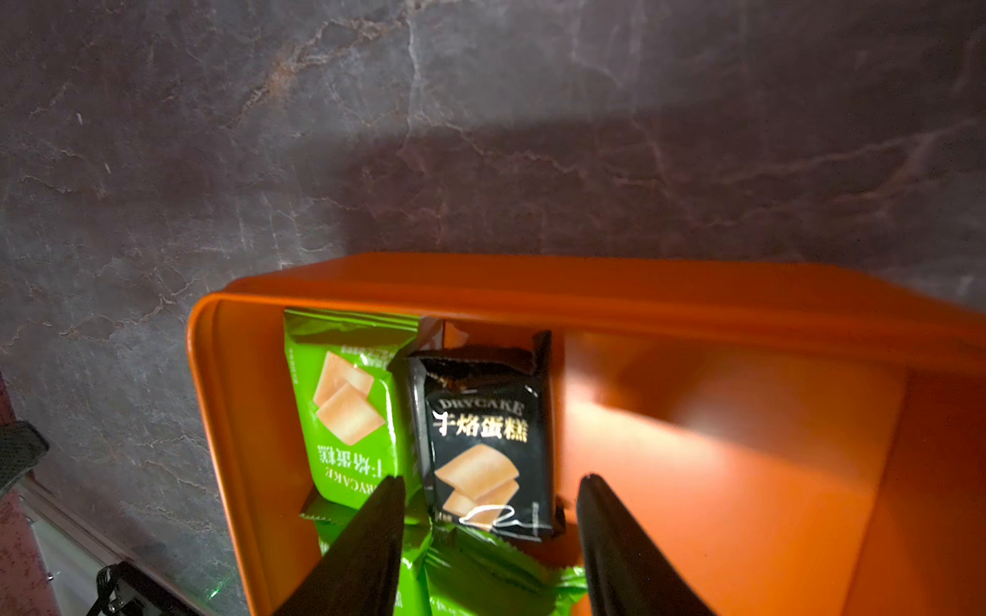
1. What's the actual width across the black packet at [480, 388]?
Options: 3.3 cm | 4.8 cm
4.8 cm
